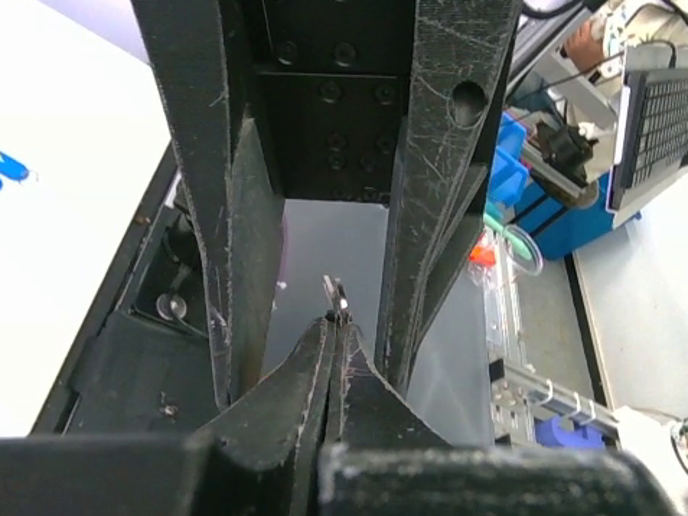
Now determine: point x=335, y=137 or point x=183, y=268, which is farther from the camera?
Point x=183, y=268.
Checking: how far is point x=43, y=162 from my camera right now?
58.5 centimeters.
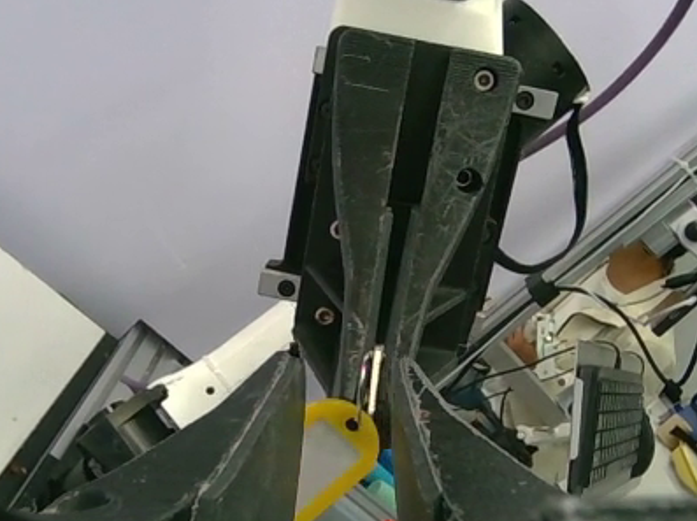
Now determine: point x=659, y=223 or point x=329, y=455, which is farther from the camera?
Point x=659, y=223.
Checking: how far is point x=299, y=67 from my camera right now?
73.8 centimeters.
